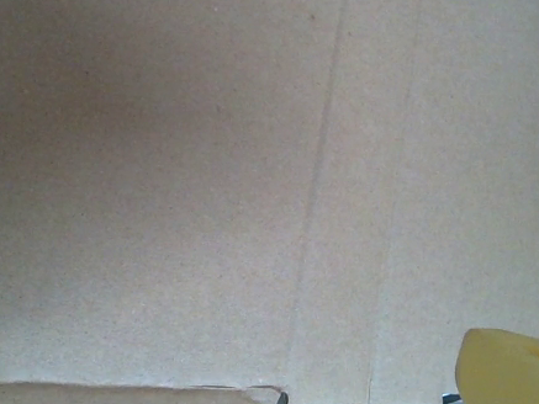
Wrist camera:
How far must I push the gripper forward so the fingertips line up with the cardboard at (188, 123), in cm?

7.4

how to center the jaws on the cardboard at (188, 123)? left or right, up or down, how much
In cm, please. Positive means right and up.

[-0.9, +1.9]

